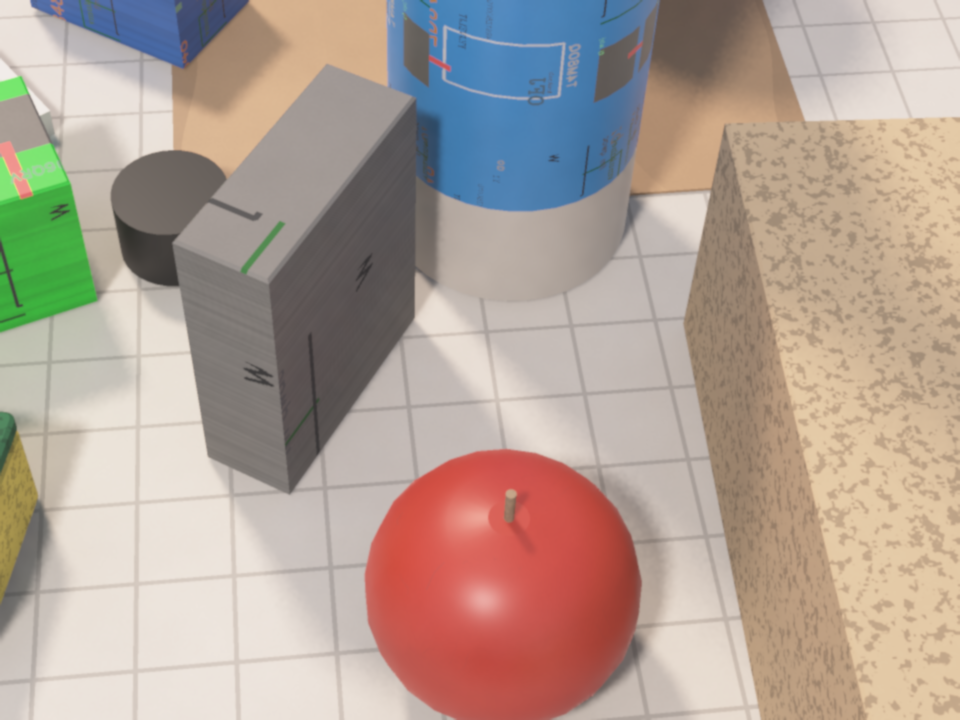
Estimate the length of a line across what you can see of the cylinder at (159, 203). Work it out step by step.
Real size ≈ 4.0 cm
Edges: (130, 269), (183, 150)
Size in the image = √((183 - 130)² + (269 - 150)²) = 130 px
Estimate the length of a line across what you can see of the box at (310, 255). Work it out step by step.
Real size ≈ 10.1 cm
Edges: (200, 413), (415, 107)
Size in the image = √((415 - 200)² + (413 - 107)²) = 374 px
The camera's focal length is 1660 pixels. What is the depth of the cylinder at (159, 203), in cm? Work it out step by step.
Depth = focal length · real size / size in the image = 1660 · 4.0 / 130 = 51.1 cm
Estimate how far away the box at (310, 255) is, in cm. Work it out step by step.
Depth = focal length · real size / size in the image = 1660 · 10.1 / 374 = 44.8 cm
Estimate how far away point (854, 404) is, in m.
0.38
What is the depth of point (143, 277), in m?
0.51
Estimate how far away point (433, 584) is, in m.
0.38
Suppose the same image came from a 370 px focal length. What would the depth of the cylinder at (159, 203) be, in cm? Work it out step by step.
Depth = focal length · real size / size in the image = 370 · 4.0 / 130 = 11.4 cm
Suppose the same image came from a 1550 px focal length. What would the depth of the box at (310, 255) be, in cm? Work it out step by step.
Depth = focal length · real size / size in the image = 1550 · 10.1 / 374 = 41.9 cm
